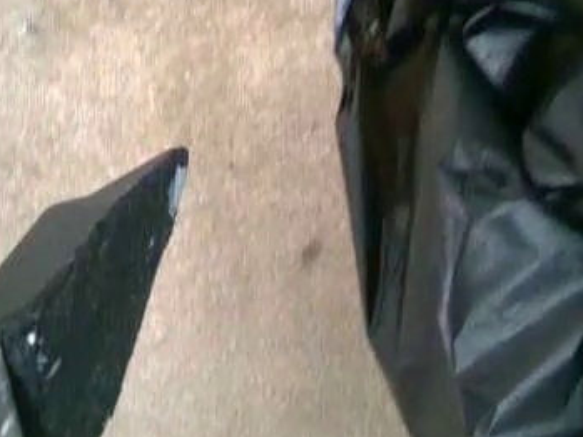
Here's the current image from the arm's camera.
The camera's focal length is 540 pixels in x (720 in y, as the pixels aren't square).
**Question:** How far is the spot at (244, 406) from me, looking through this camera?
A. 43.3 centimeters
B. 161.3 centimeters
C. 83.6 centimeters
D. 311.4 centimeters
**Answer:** A.

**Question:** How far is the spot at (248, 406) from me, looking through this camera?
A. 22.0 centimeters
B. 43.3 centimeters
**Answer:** B.

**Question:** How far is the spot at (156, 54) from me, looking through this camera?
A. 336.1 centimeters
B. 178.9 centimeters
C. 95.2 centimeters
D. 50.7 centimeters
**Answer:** D.

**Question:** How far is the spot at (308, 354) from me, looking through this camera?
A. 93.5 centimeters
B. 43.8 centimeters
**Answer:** B.

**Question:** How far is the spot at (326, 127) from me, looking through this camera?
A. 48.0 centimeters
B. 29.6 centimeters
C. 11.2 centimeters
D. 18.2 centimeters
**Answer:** A.

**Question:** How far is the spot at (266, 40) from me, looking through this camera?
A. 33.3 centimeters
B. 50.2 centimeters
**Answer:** B.

